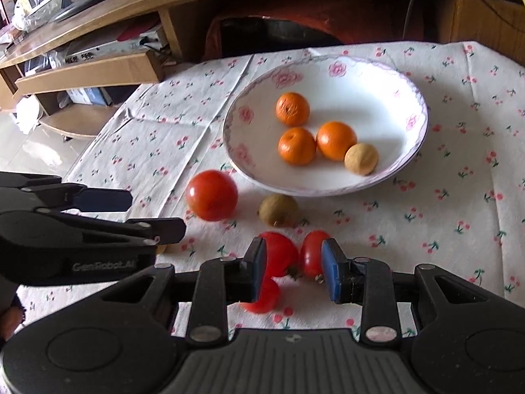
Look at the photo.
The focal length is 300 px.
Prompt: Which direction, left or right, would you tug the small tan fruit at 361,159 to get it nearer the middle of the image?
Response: left

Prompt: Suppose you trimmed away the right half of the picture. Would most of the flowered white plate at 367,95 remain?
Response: no

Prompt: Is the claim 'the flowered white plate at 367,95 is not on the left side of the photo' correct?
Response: yes

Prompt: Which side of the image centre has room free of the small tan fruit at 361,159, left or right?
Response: left

